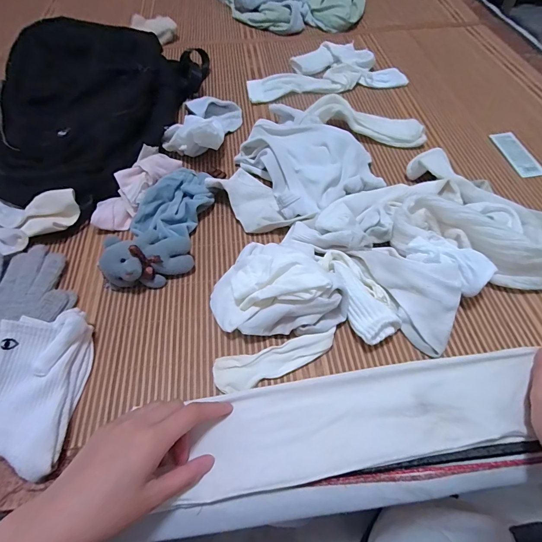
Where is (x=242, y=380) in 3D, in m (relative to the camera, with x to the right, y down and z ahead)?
(-0.029, 0.114, 0.351)

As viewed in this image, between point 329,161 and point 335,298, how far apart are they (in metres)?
0.229

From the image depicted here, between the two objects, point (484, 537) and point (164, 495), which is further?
point (484, 537)

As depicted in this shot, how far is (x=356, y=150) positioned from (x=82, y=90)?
0.496m

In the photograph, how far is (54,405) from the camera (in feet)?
1.068

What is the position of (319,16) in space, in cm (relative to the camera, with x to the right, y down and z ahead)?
(11.8, -61.6, 81.6)

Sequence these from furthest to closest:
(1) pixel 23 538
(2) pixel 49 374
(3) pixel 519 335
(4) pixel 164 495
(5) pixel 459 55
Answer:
(5) pixel 459 55 → (3) pixel 519 335 → (2) pixel 49 374 → (4) pixel 164 495 → (1) pixel 23 538

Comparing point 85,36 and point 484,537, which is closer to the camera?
point 484,537

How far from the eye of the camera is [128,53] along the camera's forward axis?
64.4cm

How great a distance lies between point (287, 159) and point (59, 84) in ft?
1.489

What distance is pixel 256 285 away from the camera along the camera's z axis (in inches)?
14.44

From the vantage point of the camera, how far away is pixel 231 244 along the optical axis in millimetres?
469

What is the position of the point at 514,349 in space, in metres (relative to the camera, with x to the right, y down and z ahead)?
(0.257, 0.083, 0.356)

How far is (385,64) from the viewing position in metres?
0.726

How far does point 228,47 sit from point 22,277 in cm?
65.9

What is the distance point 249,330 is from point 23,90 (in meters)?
0.595

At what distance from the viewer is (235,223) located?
0.485m

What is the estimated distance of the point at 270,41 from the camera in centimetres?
78.9

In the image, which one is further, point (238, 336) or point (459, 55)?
point (459, 55)

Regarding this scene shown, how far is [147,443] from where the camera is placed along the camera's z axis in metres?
0.266

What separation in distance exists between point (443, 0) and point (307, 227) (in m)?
0.879

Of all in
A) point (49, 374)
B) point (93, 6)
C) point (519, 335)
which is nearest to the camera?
point (49, 374)

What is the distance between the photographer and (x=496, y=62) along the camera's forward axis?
709 millimetres
